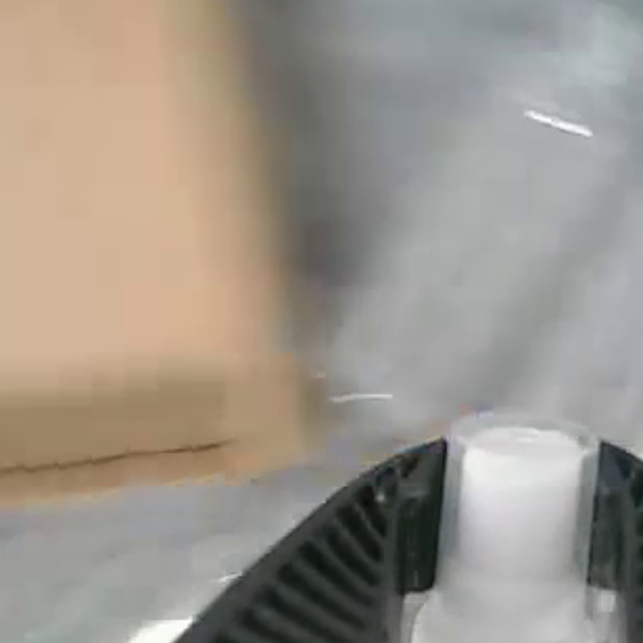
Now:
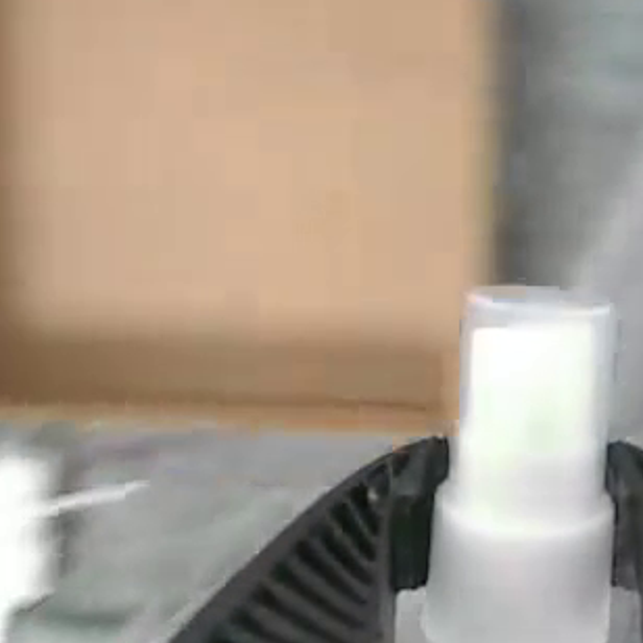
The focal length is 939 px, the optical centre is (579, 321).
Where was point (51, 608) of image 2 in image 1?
out of view
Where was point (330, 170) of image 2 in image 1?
[69, 186]
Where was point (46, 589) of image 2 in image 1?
out of view
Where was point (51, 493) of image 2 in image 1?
out of view
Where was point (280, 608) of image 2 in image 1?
on the gripper
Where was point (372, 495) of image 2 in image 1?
on the gripper
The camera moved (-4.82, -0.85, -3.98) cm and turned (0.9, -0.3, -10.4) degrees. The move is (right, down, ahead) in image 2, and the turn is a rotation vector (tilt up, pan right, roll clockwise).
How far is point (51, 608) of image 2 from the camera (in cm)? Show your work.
Same point in image 1: out of view, so can't triangulate
Depth ≈ 27.8 cm
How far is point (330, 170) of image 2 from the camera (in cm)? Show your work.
Same point in image 1: (69, 186)
Lens distortion: small
Without the rotation = (69, 186) rotated by (-0.9, 0.3, 10.4) degrees = (108, 112)
Disparity in x = 108 − 330 = -222 px
Pixels from centre = 108 − 579 = -471 px
Depth = (focal length × move right − pixels from centre × move ahead) / disparity = (939 × (-4.82) − (-471) × (-3.98)) / (-222) = (-4525.98 − 1874.58) / (-222) = -6400.56 / (-222) = 28.8 cm
